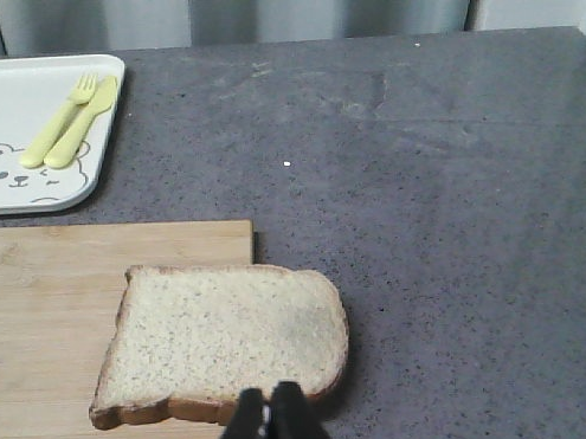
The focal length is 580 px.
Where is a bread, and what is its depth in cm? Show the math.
Pixel: (204, 331)
Edge pixels: (109, 348), (347, 345)
Apparent size = √((347 − 109)² + (348 − 345)²) = 238 px
Actual size ≈ 13.5 cm
Depth = focal length × actual size ÷ apparent size = 580 × 13.5 ÷ 238 = 32.9 cm
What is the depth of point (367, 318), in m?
0.381
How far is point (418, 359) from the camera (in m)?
0.356
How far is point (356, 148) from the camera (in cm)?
52.3
